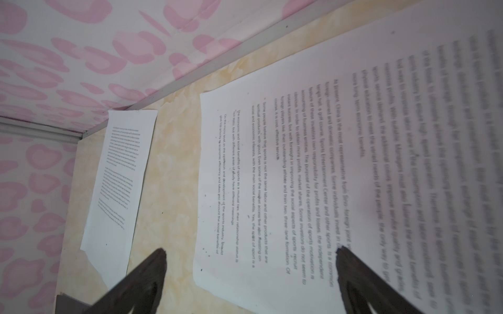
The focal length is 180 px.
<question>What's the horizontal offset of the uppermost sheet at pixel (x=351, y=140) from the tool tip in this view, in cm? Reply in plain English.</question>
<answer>Lining my fingers up with the uppermost sheet at pixel (x=351, y=140) takes a sideways move of 7.5 cm to the right.</answer>
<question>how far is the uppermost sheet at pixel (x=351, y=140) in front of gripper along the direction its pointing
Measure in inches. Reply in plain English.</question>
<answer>Along where the gripper points, the separation between its tips and the uppermost sheet at pixel (x=351, y=140) is 2.2 in.</answer>
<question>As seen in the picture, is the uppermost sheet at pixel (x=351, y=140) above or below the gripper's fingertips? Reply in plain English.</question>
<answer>In the picture, the uppermost sheet at pixel (x=351, y=140) is above the gripper's fingertips.</answer>
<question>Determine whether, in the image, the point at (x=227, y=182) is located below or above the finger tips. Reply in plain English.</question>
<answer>In the image, the point at (x=227, y=182) is above the finger tips.</answer>
